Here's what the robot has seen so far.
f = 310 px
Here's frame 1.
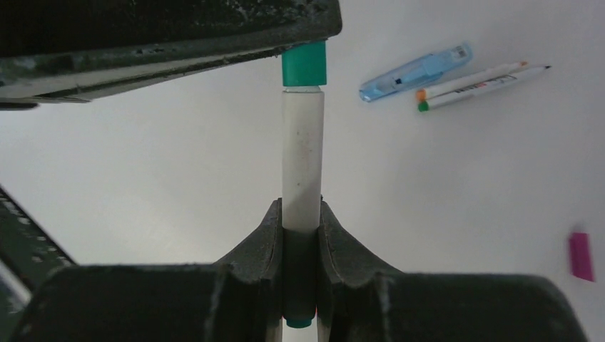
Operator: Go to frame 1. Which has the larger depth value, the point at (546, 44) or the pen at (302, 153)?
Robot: The more distant is the point at (546, 44).
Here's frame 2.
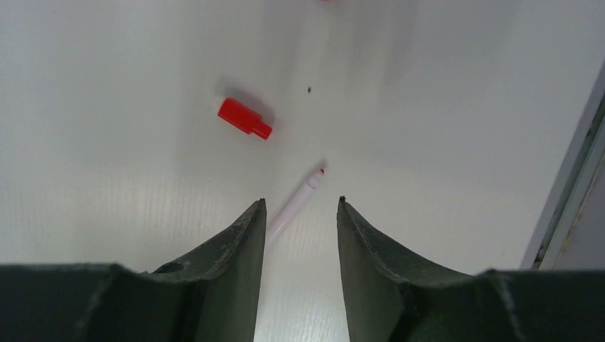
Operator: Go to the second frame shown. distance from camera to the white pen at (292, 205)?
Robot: Approximately 212 mm.
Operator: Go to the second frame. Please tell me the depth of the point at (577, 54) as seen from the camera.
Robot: About 176 mm.
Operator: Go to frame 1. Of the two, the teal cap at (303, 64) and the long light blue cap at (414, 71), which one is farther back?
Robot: The long light blue cap is deeper.
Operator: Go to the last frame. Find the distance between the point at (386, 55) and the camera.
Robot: Maybe 184 mm.
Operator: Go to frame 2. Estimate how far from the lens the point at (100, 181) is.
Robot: 221 mm, roughly.
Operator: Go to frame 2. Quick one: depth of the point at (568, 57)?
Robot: That's 176 mm.
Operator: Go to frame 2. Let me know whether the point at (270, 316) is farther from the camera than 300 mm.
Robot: no
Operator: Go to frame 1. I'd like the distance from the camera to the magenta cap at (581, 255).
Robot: Approximately 269 mm.
